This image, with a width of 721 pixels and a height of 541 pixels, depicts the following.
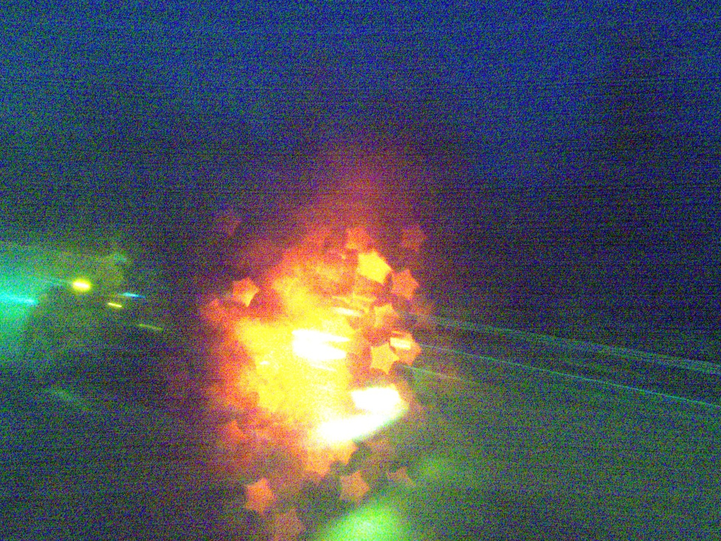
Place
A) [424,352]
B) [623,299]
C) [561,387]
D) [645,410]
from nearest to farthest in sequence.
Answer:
[424,352]
[645,410]
[561,387]
[623,299]

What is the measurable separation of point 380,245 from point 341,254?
1001 centimetres

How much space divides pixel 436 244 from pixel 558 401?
27.4 m

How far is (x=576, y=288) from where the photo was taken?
97.0ft

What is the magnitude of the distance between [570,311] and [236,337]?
64.6 ft

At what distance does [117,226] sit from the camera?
4845 cm

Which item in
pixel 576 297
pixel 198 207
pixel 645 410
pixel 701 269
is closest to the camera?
pixel 645 410

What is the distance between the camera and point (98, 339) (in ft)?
13.4

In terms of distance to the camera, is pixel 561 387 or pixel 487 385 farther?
pixel 561 387

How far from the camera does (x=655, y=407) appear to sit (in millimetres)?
8968

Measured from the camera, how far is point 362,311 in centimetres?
289

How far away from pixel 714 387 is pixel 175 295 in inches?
616

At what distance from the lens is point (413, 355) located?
2.60m

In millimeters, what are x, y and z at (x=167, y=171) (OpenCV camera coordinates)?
(-27857, -13761, 62780)

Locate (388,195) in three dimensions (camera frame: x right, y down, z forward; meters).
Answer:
(2.48, -6.58, 41.20)

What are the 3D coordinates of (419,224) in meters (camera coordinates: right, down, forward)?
(4.62, -3.50, 35.92)

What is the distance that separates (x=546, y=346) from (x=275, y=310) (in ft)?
46.8

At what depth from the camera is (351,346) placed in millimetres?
2532

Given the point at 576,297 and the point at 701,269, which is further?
the point at 701,269

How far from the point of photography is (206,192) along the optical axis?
42887 mm

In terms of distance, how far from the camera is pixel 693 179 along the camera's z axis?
151 centimetres

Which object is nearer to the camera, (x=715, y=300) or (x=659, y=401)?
(x=659, y=401)

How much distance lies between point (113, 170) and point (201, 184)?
1393 cm
